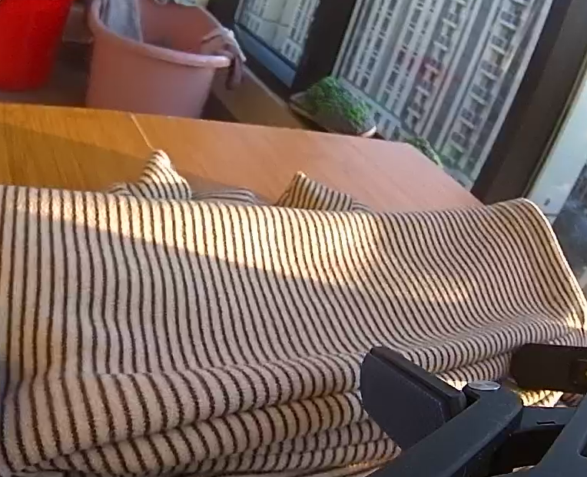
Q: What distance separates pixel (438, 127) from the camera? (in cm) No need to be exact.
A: About 125 centimeters.
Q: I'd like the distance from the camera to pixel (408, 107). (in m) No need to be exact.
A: About 1.33 meters.
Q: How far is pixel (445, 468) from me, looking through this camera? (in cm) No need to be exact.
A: About 7 centimeters.
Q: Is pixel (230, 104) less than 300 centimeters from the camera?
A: Yes.
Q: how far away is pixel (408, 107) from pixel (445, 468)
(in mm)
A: About 1325 millimeters.
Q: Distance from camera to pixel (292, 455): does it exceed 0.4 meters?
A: No.
